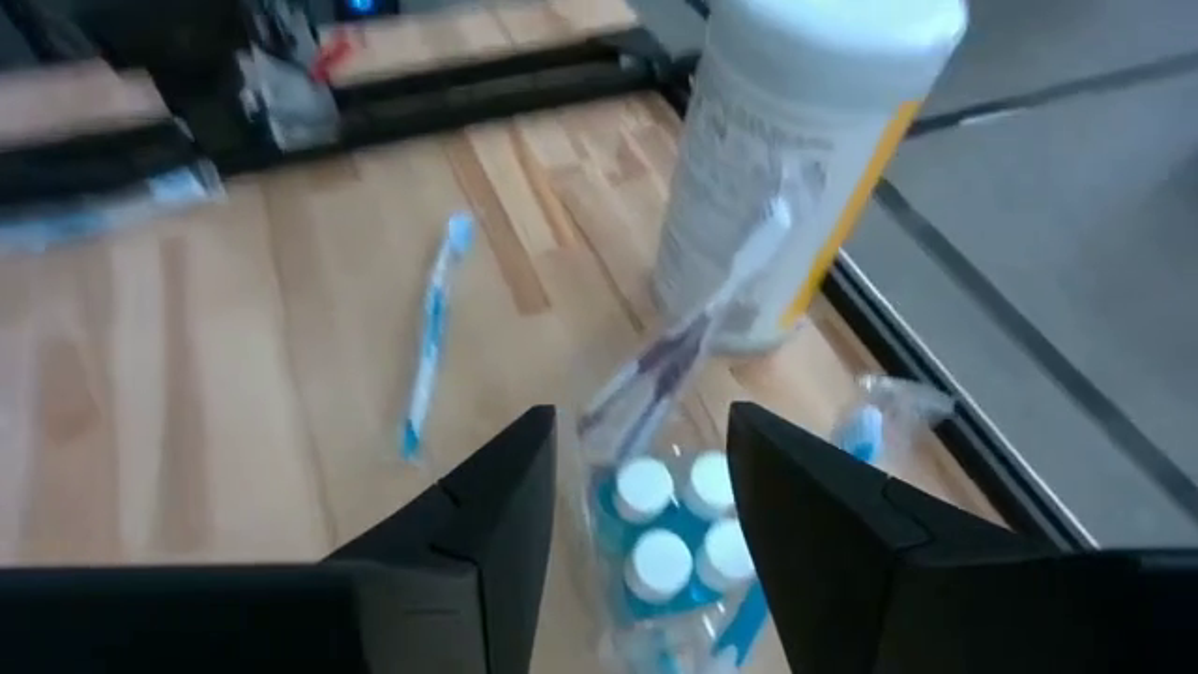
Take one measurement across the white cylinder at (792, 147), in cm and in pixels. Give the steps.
True span ≈ 9.6 cm
Edge pixels: (695, 92), (871, 192)
Span in pixels = √((871 - 695)² + (192 - 92)²) = 202 px
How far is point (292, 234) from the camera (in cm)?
43.5
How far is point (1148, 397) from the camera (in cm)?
144.2
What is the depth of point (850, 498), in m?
0.072
